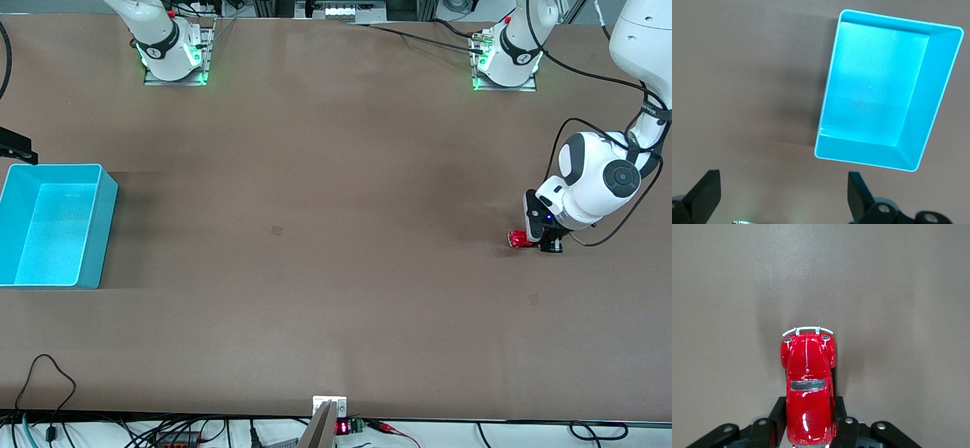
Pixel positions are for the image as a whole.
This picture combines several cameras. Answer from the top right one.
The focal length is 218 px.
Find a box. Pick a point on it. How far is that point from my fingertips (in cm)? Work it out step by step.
Where the fingertips would meet: pixel (786, 177), depth ~ 16.4 cm
Box: pixel (934, 91), depth ~ 46.5 cm
Ahead = object depth - fingertip depth = 46.5 - 16.4 = 30.1 cm
Right of the fingertips ~ 29.9 cm
Down from the fingertips ~ -7.3 cm
Distance = sqrt(ahead**2 + right**2 + down**2) = sqrt(30.1**2 + 29.9**2 + (-7.3)**2) = 43.1 cm
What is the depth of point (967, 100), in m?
0.55
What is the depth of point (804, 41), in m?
0.52
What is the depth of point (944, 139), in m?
0.58
